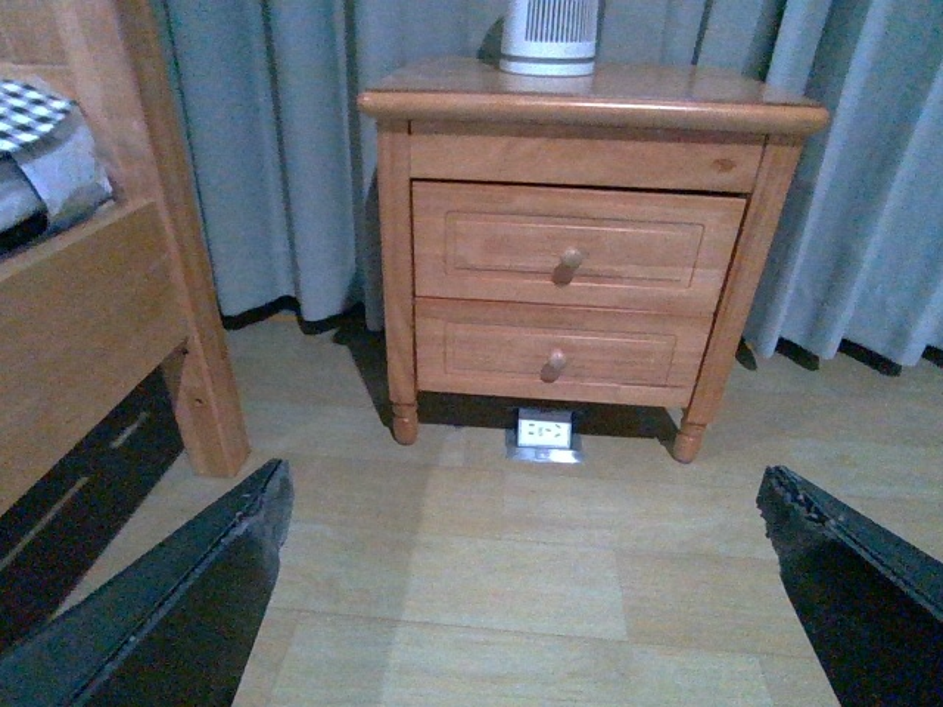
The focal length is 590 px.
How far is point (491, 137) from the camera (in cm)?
61.0
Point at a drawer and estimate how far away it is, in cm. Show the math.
Position in the image: (516, 243)
Opposite edges: (414, 238), (729, 257)
Span in the image = √((729 - 414)² + (257 - 238)²) = 316 px
True span ≈ 36.1 cm
Distance from the camera = focal length · true span / span in the image = 590 · 36.1 / 316 = 67.4 cm
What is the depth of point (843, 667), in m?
0.082
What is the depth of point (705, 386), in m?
0.761
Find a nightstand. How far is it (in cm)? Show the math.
Position in the image: (578, 227)
Opposite edges: (382, 244), (760, 269)
Span in the image = √((760 - 382)² + (269 - 244)²) = 379 px
True span ≈ 43.4 cm
Distance from the camera = focal length · true span / span in the image = 590 · 43.4 / 379 = 67.6 cm
